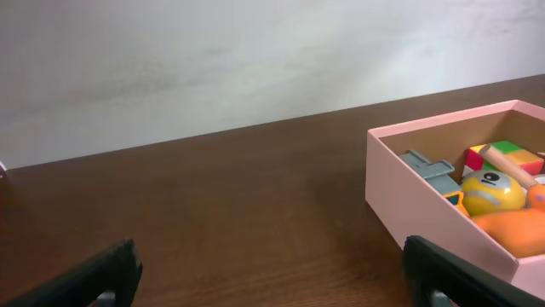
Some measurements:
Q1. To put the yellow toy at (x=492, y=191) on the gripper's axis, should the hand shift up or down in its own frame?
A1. down

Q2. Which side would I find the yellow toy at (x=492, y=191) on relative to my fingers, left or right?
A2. right

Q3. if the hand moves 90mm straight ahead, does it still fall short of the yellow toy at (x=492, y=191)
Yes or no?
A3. yes

